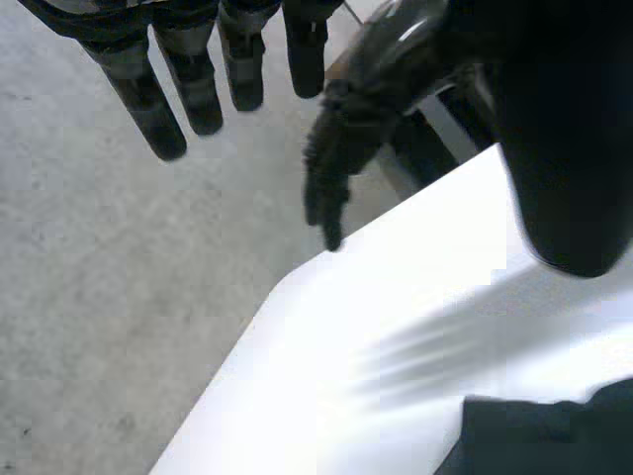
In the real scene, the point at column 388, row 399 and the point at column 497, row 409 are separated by 3.8 inches, point to point.
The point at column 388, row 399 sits 12.1 inches from the camera.
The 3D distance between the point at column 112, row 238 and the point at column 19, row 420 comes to 12.0 inches.
